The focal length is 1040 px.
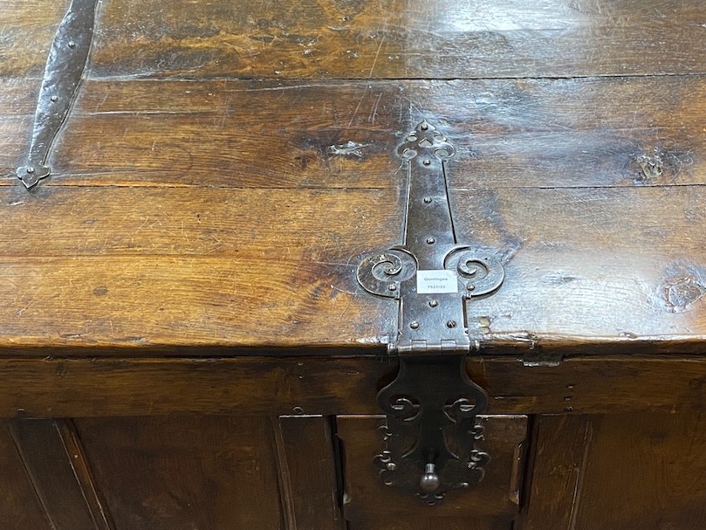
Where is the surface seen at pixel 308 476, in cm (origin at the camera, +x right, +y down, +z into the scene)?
(-5, 24, 118)

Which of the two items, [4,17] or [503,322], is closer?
[503,322]

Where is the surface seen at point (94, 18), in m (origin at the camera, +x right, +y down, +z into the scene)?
(-0.33, -0.32, 1.38)

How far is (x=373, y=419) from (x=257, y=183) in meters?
0.29

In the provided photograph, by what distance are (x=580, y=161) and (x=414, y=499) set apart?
430 millimetres

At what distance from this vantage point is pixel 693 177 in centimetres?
114

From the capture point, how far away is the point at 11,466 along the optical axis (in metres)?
1.20

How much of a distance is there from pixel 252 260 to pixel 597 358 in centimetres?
36

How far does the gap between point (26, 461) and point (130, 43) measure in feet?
1.76

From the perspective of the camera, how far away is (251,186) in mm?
1149

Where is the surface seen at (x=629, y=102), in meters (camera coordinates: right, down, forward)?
(0.33, -0.19, 1.23)

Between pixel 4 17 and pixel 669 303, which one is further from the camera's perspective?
pixel 4 17

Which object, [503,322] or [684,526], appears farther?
[684,526]

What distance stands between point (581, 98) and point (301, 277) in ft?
1.42

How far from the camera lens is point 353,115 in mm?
1233

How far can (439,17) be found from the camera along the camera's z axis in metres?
1.37

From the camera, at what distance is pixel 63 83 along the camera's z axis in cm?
128

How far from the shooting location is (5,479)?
47.9 inches

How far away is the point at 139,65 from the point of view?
1314 mm

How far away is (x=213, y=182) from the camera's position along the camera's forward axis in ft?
3.78

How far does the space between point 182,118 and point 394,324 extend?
0.40m
